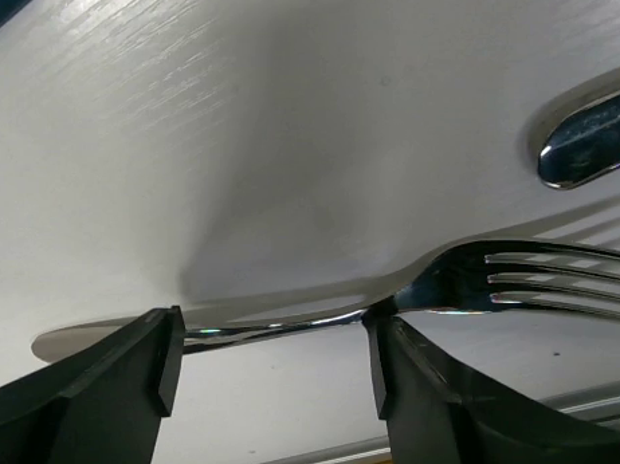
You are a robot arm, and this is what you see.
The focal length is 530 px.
Q: depth from camera for the spot at pixel (239, 349)
A: around 17.0 centimeters
Q: depth from camera for the fork at (536, 284)
A: around 14.0 centimeters
Q: depth from camera for the spot at pixel (38, 248)
A: around 15.1 centimeters
